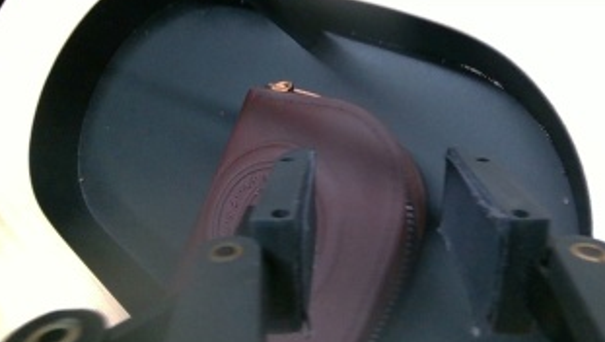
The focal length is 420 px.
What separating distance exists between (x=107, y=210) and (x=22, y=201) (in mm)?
92

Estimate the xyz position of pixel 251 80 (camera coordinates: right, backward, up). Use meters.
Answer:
(-0.025, -0.217, 0.046)

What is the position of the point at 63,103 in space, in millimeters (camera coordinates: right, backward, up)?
(-147, -275, 42)

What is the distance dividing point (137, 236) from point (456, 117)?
0.174 m

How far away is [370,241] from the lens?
0.129 metres

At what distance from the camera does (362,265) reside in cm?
12.9

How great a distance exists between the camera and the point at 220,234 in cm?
15.8

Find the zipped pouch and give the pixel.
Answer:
[321,216]

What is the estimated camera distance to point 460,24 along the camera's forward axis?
6.61 inches

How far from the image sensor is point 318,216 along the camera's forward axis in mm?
141

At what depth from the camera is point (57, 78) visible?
27.0cm

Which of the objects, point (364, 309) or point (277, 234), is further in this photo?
point (364, 309)

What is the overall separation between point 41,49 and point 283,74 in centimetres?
25.0

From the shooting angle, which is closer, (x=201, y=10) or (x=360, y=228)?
(x=360, y=228)

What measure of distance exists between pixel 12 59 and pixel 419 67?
0.359m

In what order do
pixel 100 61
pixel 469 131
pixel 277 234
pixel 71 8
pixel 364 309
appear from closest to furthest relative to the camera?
pixel 277 234 → pixel 364 309 → pixel 469 131 → pixel 100 61 → pixel 71 8

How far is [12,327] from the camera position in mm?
270

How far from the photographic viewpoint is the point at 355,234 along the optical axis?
0.132 m
